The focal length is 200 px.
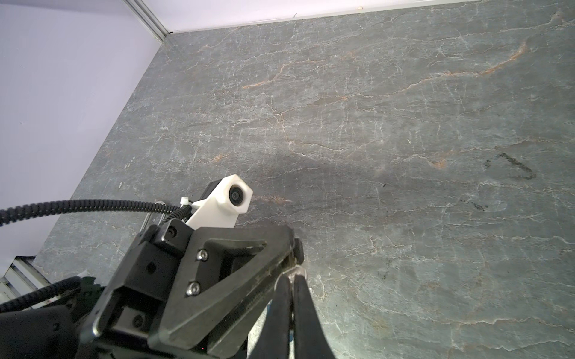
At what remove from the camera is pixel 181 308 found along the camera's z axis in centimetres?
10.8

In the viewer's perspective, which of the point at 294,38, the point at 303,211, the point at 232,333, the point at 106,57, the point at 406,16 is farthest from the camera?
the point at 106,57

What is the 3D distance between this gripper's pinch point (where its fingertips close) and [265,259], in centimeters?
2.6

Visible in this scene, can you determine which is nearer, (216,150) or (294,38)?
(216,150)

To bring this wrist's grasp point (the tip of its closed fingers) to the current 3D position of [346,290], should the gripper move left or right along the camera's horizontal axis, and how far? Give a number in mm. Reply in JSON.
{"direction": "right", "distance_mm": 74}

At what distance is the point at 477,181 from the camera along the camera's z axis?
0.850ft

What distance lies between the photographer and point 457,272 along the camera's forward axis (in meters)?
0.23

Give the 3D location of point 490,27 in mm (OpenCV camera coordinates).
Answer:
(326, -222, 327)

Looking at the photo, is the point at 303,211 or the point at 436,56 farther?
the point at 436,56

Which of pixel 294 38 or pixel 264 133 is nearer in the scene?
pixel 264 133

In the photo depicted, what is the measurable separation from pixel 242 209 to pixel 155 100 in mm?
527

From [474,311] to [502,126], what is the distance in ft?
0.74

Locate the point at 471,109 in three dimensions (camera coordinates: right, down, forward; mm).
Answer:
(263, -86, 293)

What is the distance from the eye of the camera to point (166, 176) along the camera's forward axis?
441mm

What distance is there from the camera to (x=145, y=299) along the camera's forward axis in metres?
0.12

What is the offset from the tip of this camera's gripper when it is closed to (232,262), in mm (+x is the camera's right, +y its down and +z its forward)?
(-42, 12, 55)

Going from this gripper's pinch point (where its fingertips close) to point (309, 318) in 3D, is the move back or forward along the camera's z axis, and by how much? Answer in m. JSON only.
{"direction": "back", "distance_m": 0.027}

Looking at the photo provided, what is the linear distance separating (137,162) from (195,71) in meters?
0.27

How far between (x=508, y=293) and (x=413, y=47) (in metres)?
0.36

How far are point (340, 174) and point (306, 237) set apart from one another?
0.350 ft

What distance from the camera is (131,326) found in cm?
10.7

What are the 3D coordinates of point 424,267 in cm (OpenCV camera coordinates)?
(16.3, 10.8, 24.6)

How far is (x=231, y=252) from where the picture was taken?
0.473 feet

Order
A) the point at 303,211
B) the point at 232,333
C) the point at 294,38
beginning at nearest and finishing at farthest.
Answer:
the point at 232,333
the point at 303,211
the point at 294,38

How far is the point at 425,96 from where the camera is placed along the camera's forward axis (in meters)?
0.32

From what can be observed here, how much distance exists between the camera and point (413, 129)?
30.9 centimetres

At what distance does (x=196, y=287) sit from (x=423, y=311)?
252 mm
